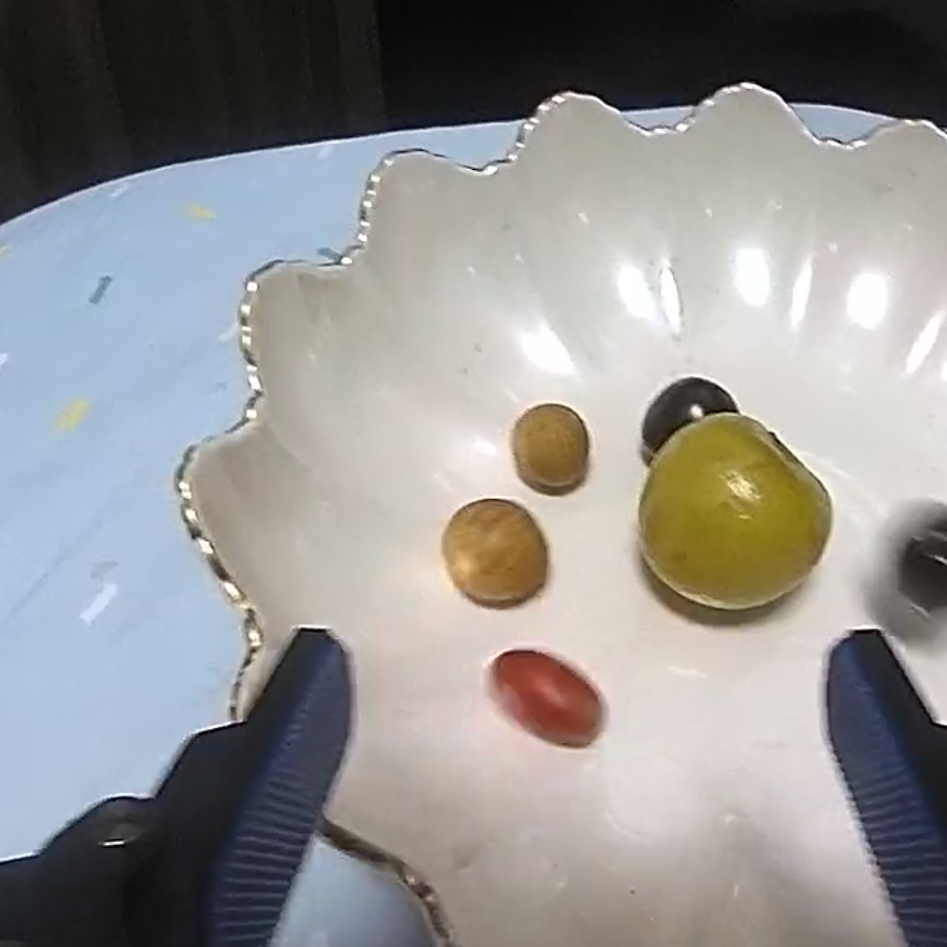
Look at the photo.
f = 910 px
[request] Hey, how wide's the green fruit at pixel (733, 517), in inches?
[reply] 1.9 in
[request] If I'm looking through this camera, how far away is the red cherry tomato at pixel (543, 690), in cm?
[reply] 20.3 cm
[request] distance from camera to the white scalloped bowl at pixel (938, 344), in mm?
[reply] 285 mm
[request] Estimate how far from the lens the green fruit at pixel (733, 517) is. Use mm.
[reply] 209 mm
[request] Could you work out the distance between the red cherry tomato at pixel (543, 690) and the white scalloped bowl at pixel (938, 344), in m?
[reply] 0.174 m
